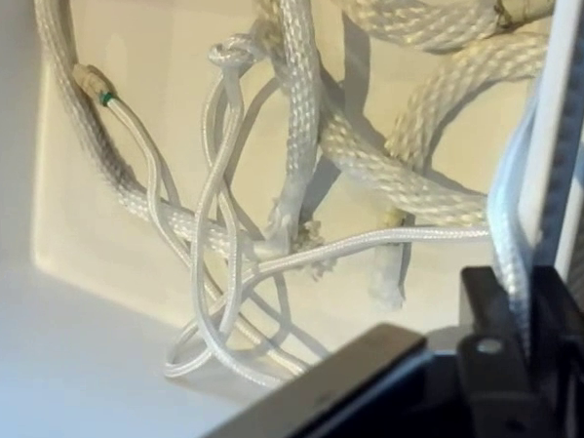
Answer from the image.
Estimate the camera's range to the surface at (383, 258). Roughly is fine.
Approximately 35cm
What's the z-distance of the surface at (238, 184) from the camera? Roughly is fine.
Approximately 41cm
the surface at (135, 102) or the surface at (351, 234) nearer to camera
The surface at (351, 234)
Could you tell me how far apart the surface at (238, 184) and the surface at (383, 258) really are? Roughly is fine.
Approximately 10cm
